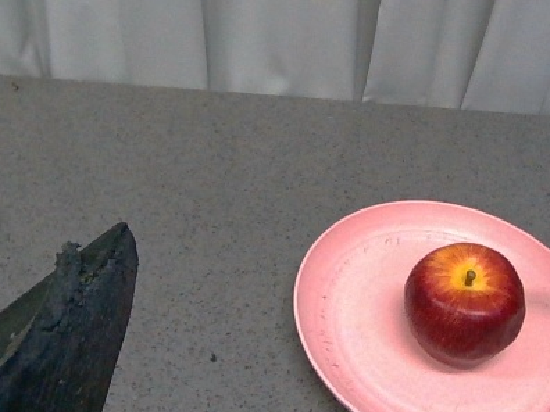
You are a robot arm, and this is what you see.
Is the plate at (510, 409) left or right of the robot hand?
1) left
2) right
2) right
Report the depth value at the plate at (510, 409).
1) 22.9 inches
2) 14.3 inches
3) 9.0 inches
2) 14.3 inches
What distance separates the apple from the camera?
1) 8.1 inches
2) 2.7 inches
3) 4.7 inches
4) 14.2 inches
4) 14.2 inches
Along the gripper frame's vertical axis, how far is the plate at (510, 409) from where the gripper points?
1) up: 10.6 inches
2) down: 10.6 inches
2) down: 10.6 inches
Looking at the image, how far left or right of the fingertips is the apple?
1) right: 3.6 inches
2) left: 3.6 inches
1) right: 3.6 inches
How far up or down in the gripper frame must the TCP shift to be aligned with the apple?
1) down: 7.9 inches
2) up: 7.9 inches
1) down: 7.9 inches
